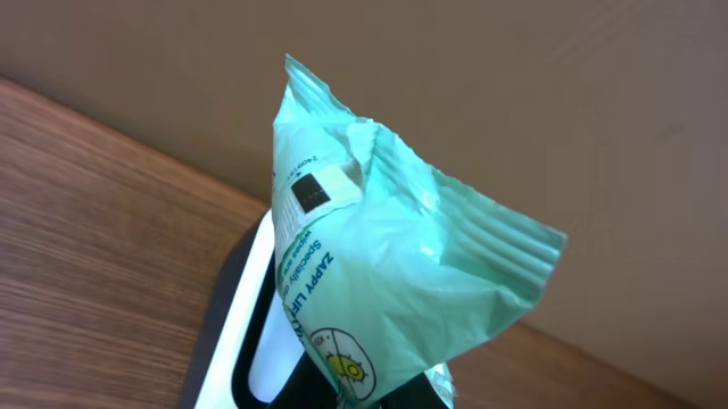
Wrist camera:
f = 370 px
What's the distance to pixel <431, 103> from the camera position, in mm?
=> ~188 mm
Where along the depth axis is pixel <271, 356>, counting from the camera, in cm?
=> ~14.1 cm
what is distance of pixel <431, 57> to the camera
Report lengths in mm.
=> ~168 mm
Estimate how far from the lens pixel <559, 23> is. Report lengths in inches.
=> ~6.0 in
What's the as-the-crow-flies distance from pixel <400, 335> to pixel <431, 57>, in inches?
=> ~5.5 in
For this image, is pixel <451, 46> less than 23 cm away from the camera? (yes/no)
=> yes
